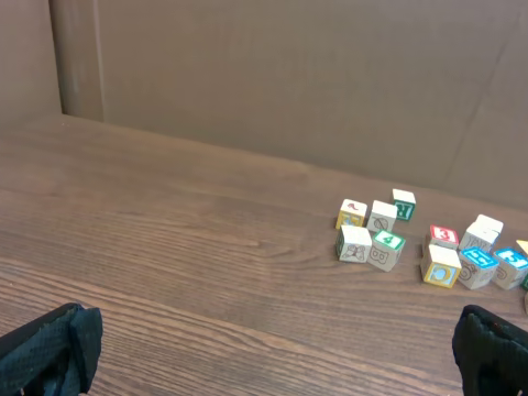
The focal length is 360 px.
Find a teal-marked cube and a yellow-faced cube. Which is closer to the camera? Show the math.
Teal-marked cube: pixel (403, 197), depth ≈ 48.8 cm
Yellow-faced cube: pixel (440, 265), depth ≈ 37.2 cm
Comparison: 37.2 < 48.8
Answer: yellow-faced cube
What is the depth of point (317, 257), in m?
0.401
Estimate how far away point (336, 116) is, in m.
0.602
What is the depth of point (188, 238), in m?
0.402
